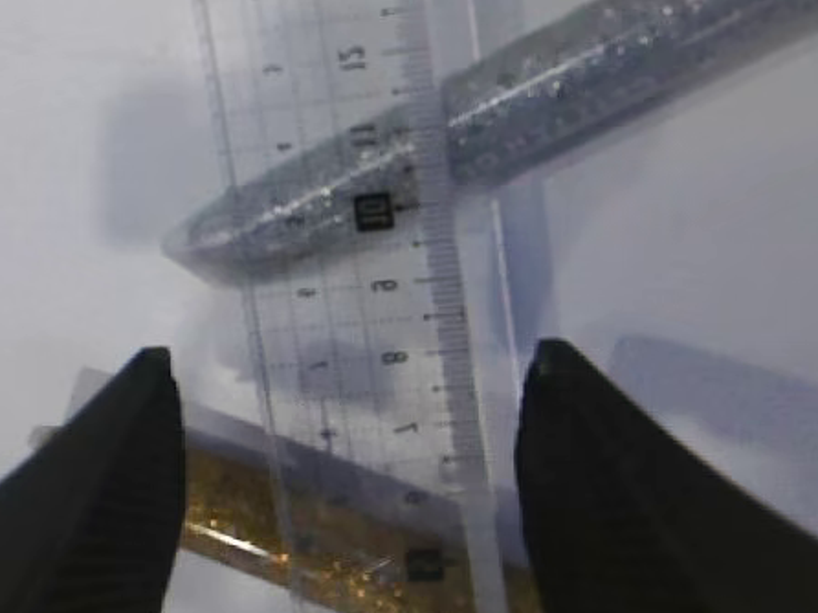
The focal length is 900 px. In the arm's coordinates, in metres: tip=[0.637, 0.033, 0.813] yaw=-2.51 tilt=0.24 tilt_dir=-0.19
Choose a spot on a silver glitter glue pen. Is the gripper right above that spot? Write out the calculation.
Silver glitter glue pen: pixel (626, 41)
Spot straight below the gripper: (357, 332)
Error right in the picture ≈ 0.033 m
Error up in the picture ≈ 0.044 m
Picture right, in the arm's axes = (cos(yaw), sin(yaw)) = (cos(-2.51), sin(-2.51)) = (-0.807, -0.590)
Picture up, in the arm's axes = (-sin(yaw), cos(yaw)) = (0.590, -0.807)
Move = error right × picture right + error up × picture up = 0.033 × (-0.807, -0.590) + 0.044 × (0.590, -0.807) = (-0.001, -0.055) m
Goal = tip + move = (0.637, 0.033) + (-0.001, -0.055) = (0.636, -0.022) m
Distance to move = √((-0.001)² + (-0.055)²) = 0.055 m
Lined up (within 0.02 m)? 0.055 ≥ 0.02, so no
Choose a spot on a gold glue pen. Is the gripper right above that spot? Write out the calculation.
Gold glue pen: pixel (287, 531)
Spot straight below the gripper: (357, 332)
Error right in the picture ≈ -0.009 m
Error up in the picture ≈ -0.027 m
Picture right, in the arm's axes = (cos(yaw), sin(yaw)) = (cos(-2.51), sin(-2.51)) = (-0.807, -0.590)
Picture up, in the arm's axes = (-sin(yaw), cos(yaw)) = (0.590, -0.807)
Move = error right × picture right + error up × picture up = -0.009 × (-0.807, -0.590) + (-0.027) × (0.590, -0.807) = (-0.009, 0.027) m
Goal = tip + move = (0.637, 0.033) + (-0.009, 0.027) = (0.628, 0.060) m
Distance to move = √((-0.009)² + 0.027²) = 0.028 m
Lined up (within 0.02 m)? 0.028 ≥ 0.02, so no
